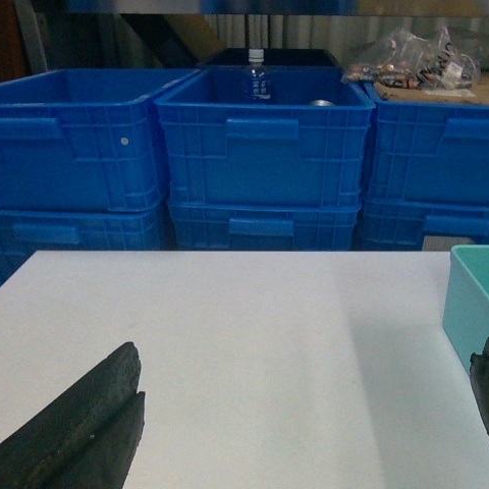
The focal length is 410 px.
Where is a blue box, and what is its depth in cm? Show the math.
Location: (287, 153)
Edge pixels: (166, 136), (363, 138)
Size in pixels = √((363 - 166)² + (138 - 136)²) = 197 px
Real size ≈ 29.0 cm
Depth = focal length × real size / size in pixels = 410 × 29.0 / 197 = 60.4 cm
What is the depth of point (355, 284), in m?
0.562
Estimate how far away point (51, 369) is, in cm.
42.8
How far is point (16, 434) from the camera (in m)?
0.069
